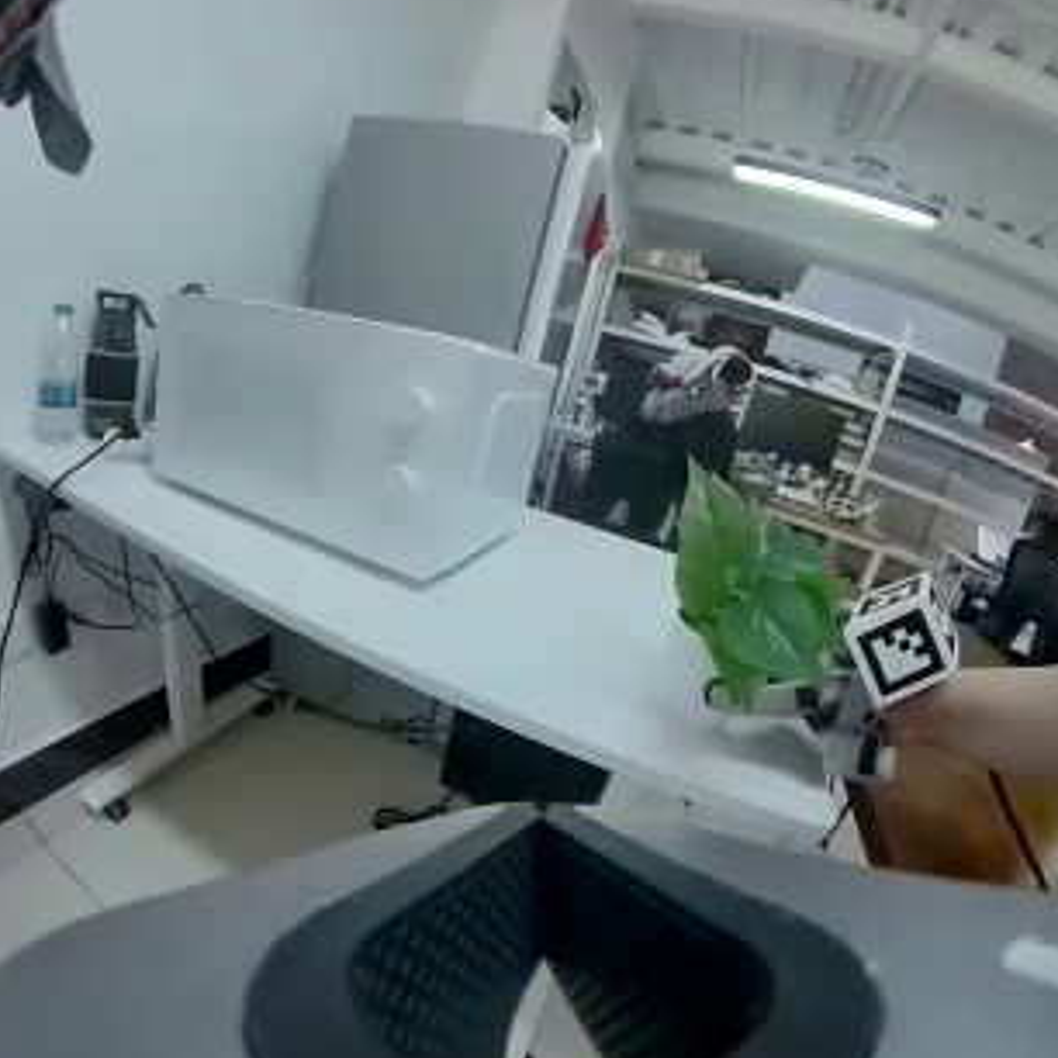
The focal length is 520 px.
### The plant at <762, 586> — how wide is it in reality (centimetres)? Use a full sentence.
The real width of the plant at <762, 586> is roughly 11.3cm.

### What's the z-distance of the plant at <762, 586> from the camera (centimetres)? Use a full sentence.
Looking through the camera, the plant at <762, 586> is about 35.6cm away.

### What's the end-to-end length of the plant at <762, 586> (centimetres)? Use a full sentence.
The span of the plant at <762, 586> along its longest direction is 17.1cm.

